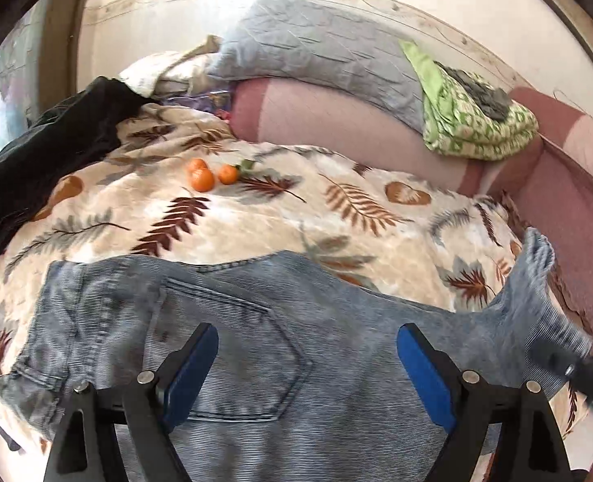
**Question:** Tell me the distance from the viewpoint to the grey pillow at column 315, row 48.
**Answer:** 49 cm

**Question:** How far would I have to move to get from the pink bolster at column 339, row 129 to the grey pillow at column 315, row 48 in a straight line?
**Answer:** 24 cm

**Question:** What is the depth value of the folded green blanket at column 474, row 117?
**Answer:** 46 cm

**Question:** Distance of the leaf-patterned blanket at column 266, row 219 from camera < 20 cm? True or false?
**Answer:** false

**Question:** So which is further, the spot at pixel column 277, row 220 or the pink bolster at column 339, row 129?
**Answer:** the pink bolster at column 339, row 129

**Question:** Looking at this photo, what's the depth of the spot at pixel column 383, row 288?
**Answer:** 30 cm

